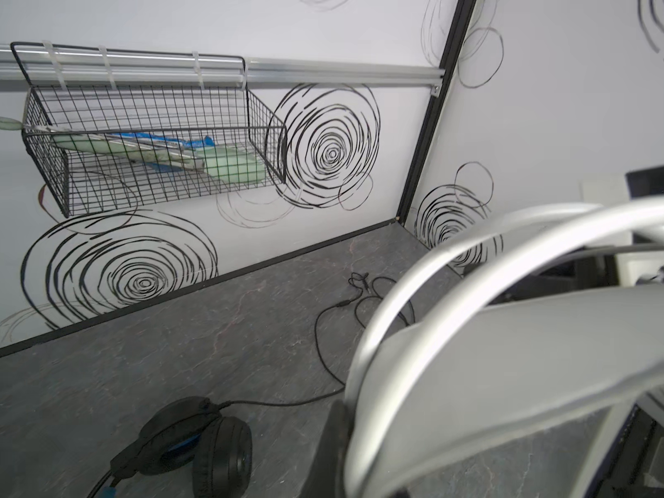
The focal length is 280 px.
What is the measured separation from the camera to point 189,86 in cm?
45.7

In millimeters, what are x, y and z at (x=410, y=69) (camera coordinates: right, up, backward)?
(191, 405, -660)

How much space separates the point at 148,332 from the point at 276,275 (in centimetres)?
27.6

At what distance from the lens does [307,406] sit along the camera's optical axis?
49.8 cm

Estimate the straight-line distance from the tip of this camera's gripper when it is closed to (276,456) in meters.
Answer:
0.441

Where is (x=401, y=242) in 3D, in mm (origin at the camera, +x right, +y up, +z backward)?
(223, 18, -867)

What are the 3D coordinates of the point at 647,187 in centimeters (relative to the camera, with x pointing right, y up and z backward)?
(16.4, 3.0, -13.1)

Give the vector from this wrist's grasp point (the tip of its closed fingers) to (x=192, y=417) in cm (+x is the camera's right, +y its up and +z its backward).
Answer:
(-19.6, -16.3, -30.0)

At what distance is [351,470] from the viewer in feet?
0.215

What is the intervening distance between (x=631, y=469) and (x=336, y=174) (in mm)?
821

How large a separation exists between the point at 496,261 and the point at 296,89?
1.998 ft

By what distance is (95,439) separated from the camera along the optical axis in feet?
1.465

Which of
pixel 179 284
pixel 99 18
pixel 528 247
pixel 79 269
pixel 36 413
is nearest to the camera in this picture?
pixel 528 247

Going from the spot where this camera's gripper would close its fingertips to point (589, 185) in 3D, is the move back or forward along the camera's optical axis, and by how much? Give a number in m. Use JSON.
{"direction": "forward", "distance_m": 0.060}

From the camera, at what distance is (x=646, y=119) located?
1.427ft

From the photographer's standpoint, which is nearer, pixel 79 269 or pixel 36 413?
pixel 36 413

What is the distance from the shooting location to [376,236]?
877 mm

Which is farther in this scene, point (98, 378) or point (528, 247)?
point (98, 378)

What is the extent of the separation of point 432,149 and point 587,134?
38.3cm

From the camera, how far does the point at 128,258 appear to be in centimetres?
59.9

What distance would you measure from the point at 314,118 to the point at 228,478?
0.611 m

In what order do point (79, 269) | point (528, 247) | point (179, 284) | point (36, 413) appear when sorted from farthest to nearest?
1. point (179, 284)
2. point (79, 269)
3. point (36, 413)
4. point (528, 247)

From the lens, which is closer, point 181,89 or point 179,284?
point 181,89

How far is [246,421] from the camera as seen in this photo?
47.7cm

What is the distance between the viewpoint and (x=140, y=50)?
1.382ft

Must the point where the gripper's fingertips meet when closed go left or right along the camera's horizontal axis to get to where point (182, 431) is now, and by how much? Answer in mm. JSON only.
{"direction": "left", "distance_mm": 202}

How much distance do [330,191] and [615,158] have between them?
23.96 inches
